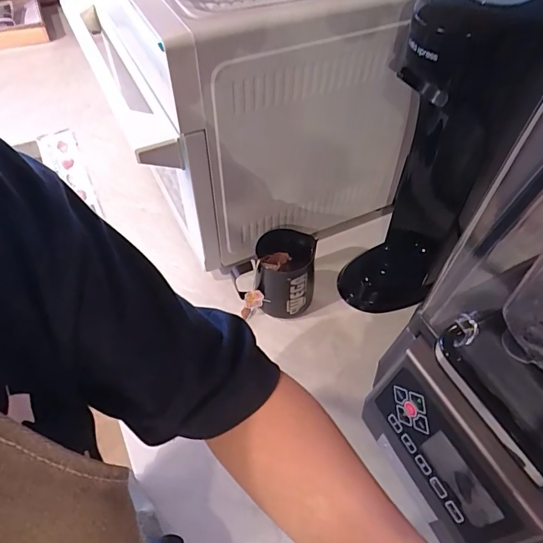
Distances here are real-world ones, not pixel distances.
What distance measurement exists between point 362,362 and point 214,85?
1.334 ft

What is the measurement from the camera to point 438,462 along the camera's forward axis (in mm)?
383

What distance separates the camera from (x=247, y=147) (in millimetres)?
496

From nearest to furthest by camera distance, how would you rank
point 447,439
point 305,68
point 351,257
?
point 447,439, point 305,68, point 351,257

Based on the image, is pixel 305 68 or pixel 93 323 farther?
pixel 305 68

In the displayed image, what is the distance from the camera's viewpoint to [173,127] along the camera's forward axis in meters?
0.455

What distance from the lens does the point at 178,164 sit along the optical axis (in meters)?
0.478

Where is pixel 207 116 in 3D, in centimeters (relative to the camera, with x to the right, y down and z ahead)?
(-6.8, -16.5, 44.5)

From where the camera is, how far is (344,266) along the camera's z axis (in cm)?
68.4

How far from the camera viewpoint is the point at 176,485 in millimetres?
480

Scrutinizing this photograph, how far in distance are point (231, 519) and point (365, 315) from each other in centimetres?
32.5

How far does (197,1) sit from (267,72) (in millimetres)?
99

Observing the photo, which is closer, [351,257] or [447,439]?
[447,439]

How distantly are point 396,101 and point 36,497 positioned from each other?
22.96 inches

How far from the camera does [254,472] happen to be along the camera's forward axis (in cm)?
28.8

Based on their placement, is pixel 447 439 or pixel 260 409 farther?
pixel 447 439

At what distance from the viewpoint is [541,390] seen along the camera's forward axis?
1.167 ft

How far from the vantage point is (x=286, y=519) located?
277mm

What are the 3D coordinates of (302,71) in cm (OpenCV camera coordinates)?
(3.3, -21.3, 44.4)

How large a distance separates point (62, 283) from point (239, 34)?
32.0 cm

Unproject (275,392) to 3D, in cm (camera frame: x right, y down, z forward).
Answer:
(0.3, 8.8, 30.6)

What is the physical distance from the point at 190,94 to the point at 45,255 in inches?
10.88

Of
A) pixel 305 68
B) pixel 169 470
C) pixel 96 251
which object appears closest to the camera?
pixel 96 251
